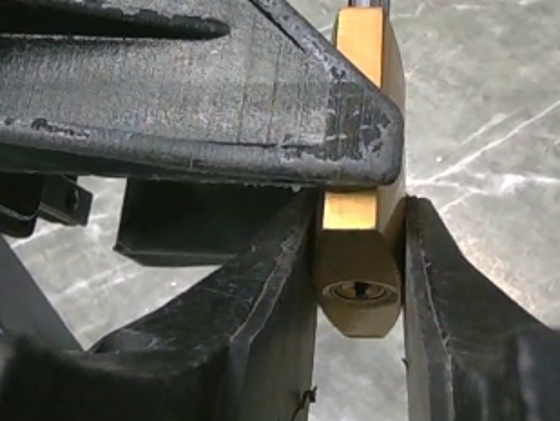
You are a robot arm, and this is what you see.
From the camera, how far is the surface at (x=466, y=64)?
(A) 46.0 centimeters
(B) 15.1 centimeters
(C) 31.7 centimeters
(D) 21.8 centimeters
Answer: A
The surface at (x=73, y=75) or the surface at (x=511, y=42): which one is farther away from the camera?
(A) the surface at (x=73, y=75)
(B) the surface at (x=511, y=42)
Answer: B
How far is the keyhole at (x=361, y=293) from the surface at (x=185, y=28)?
(A) 10.9 centimeters
(B) 5.2 centimeters
Answer: B
When you look at this photo, can you tell me which of the two, the surface at (x=339, y=178) or the surface at (x=482, y=28), is positioned farther away from the camera that took it?
(A) the surface at (x=339, y=178)
(B) the surface at (x=482, y=28)
Answer: B
Report the depth value at the surface at (x=185, y=28).
(A) 11.5 centimeters
(B) 7.9 centimeters
Answer: A
Judging from the image, how far is the surface at (x=339, y=178) from the surface at (x=511, y=42)?
(A) 9.8 centimeters
(B) 39.0 centimeters
(C) 19.6 centimeters
(D) 77.7 centimeters
Answer: B
I'm wondering how far the surface at (x=466, y=64) is from the surface at (x=193, y=127).
(A) 132.0 centimeters
(B) 20.6 centimeters
(C) 38.3 centimeters
(D) 71.1 centimeters
Answer: C
